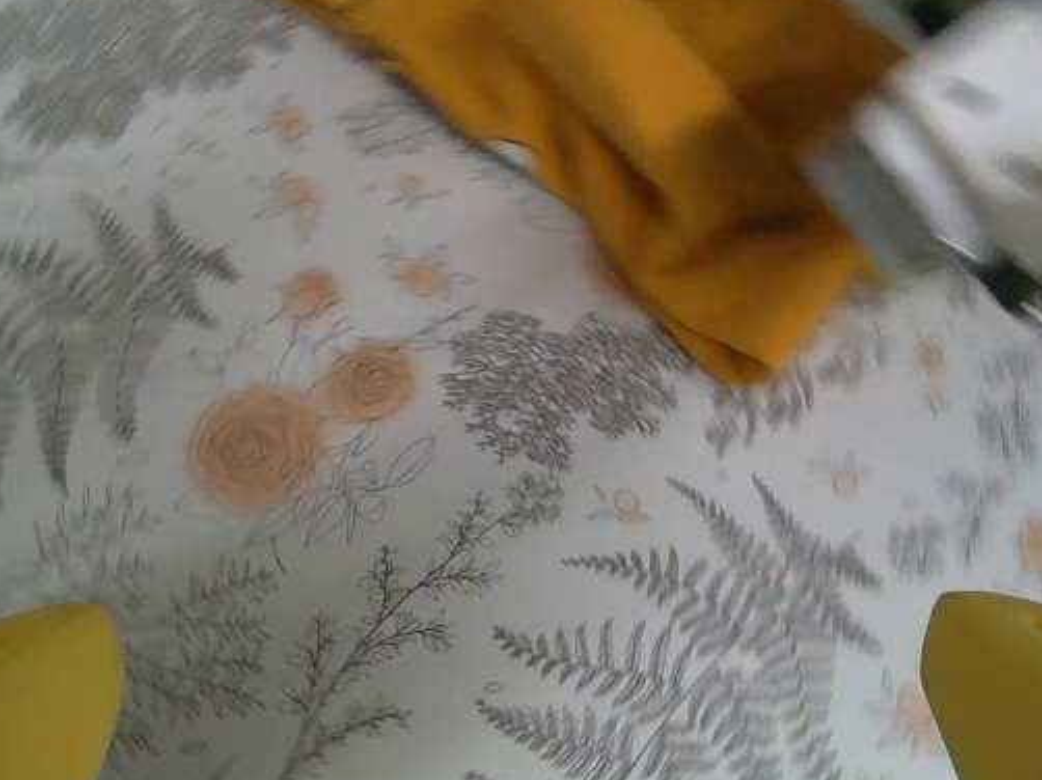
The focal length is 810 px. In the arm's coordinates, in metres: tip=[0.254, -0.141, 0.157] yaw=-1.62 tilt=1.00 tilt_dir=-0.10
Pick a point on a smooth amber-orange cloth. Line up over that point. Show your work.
Smooth amber-orange cloth: at (644, 46)
Where the gripper would land: (485, 743)
Offset right in the picture ≈ 0.051 m
Offset up in the picture ≈ 0.205 m
Picture right, in the arm's axes = (cos(yaw), sin(yaw)) = (cos(-1.62), sin(-1.62)) = (-0.049, -0.999)
Picture up, in the arm's axes = (-sin(yaw), cos(yaw)) = (0.999, -0.049)
Move = offset right × picture right + offset up × picture up = 0.051 × (-0.049, -0.999) + 0.205 × (0.999, -0.049) = (0.202, -0.061) m
New position = tip + move = (0.254, -0.141) + (0.202, -0.061) = (0.456, -0.202) m
Length of the move = √(0.202² + (-0.061)²) = 0.211 m
Lined up to begin with (within 0.02 m)? 0.211 ≥ 0.02, so no
